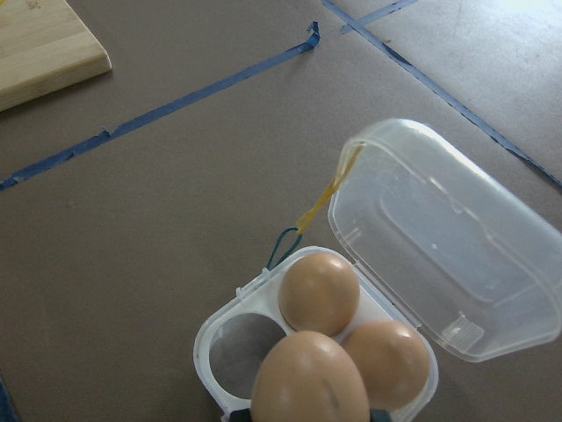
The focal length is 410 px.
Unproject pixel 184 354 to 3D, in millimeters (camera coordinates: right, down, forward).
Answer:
(-56, 82, 236)

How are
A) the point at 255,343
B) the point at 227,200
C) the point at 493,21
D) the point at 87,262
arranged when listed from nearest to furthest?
1. the point at 255,343
2. the point at 87,262
3. the point at 227,200
4. the point at 493,21

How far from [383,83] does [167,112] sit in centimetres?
19.6

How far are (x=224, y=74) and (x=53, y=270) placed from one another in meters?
0.212

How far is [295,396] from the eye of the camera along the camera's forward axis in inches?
5.38

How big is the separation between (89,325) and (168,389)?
0.060 meters

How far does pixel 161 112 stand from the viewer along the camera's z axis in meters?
0.330

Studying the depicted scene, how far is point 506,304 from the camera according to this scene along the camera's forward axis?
0.196m

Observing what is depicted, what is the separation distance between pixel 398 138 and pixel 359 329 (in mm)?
104

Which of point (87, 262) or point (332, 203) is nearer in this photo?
point (332, 203)

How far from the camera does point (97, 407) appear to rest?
218 mm

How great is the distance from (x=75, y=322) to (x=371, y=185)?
0.611 feet

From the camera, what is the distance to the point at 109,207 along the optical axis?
0.281m

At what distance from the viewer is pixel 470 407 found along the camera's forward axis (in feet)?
0.775

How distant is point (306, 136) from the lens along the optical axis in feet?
1.096

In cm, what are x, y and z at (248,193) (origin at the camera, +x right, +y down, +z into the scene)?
(-2.4, -1.4, 29.9)

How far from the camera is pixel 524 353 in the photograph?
257 mm

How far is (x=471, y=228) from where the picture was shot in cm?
16.8

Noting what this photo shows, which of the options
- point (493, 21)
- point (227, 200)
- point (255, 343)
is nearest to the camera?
point (255, 343)

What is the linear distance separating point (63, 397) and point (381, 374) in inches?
6.61

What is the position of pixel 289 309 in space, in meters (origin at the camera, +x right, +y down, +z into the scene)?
(0.004, 0.050, 0.214)

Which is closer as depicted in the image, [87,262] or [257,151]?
[87,262]

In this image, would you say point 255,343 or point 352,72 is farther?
point 352,72
